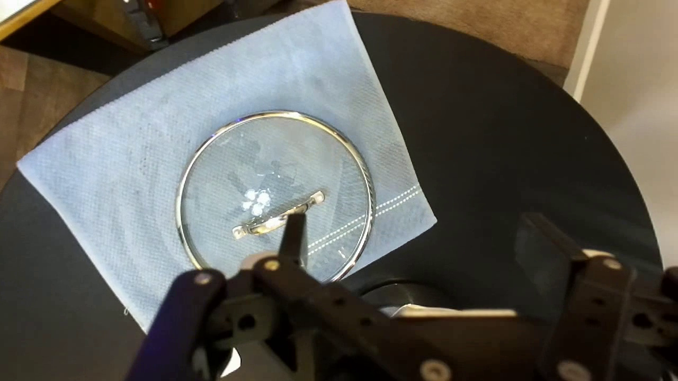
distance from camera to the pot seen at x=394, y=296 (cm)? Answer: 54.8 cm.
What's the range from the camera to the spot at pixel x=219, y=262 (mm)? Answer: 510 mm.
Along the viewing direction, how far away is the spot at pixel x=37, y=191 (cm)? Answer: 47.4 cm.
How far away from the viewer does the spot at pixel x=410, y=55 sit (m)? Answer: 0.513 m.
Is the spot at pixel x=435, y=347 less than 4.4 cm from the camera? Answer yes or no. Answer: No.
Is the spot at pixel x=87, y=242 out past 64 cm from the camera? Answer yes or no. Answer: No.
